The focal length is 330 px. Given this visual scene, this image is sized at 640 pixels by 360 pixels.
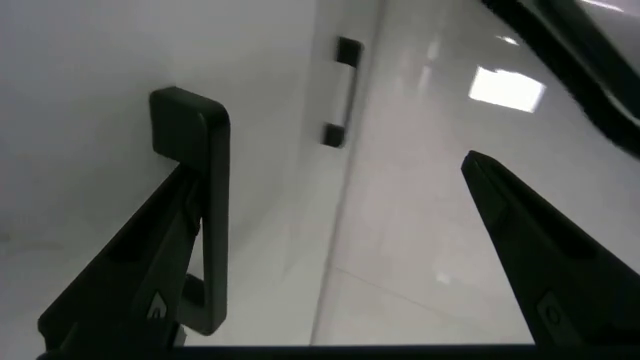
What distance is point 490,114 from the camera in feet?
1.436

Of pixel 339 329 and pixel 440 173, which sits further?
pixel 339 329

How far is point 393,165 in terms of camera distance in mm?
518

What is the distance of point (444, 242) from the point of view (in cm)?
54.1

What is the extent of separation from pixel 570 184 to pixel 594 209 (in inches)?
1.93

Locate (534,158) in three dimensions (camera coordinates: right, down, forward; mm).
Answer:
(287, -38, 438)

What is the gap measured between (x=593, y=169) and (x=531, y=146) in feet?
0.259

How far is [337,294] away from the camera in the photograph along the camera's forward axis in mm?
678

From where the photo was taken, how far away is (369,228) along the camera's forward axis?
0.584m

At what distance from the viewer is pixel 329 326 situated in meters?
0.730

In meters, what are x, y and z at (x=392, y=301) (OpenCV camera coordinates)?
(0.140, 0.223, 0.639)

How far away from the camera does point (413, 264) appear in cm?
58.1

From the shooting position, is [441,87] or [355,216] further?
[355,216]

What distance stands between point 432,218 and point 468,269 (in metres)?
0.108

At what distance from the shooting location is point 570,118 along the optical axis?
1.331 feet

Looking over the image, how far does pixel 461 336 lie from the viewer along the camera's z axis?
0.610 m

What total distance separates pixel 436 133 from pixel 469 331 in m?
0.379

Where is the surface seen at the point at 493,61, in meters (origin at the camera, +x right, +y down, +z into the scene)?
(0.218, -0.158, 0.412)

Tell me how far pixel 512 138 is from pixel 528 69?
0.289 ft

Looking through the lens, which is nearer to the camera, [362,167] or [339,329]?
[362,167]

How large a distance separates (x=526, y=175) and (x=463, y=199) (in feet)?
0.291
